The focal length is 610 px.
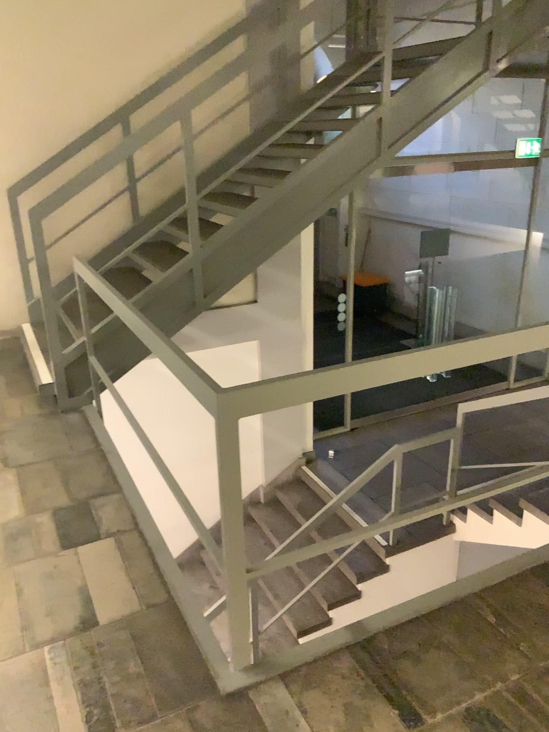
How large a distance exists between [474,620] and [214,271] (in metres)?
2.39

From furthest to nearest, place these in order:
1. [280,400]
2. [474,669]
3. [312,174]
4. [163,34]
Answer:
[163,34] > [312,174] > [474,669] > [280,400]

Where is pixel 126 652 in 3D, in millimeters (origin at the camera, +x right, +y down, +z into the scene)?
(-450, 897, 1858)

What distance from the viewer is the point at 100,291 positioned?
2.53 meters

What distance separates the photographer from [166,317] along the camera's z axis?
3592 millimetres

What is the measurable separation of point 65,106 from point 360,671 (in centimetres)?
421

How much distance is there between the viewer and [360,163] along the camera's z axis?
3.87 meters

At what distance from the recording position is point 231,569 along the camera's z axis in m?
1.69

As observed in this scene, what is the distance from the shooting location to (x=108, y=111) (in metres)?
4.51

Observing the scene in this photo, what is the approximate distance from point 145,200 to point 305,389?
379 cm

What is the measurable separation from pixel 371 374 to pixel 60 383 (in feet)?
7.78

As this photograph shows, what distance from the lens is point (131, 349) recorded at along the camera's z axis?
3637 mm

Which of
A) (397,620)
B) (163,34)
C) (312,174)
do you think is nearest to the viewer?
(397,620)

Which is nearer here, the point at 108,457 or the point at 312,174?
the point at 108,457

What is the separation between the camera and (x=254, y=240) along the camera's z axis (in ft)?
12.2

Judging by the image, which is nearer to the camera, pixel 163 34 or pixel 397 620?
pixel 397 620

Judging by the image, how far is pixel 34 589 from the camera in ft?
6.93

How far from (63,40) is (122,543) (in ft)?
12.0

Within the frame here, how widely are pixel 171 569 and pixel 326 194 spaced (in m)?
2.55

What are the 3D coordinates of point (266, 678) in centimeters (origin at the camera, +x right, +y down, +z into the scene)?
(-2, 93, 177)

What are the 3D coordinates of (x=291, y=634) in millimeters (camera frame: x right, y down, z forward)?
(58, 868, 1910)

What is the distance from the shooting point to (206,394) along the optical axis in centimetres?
160

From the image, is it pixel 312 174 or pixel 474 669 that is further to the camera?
pixel 312 174
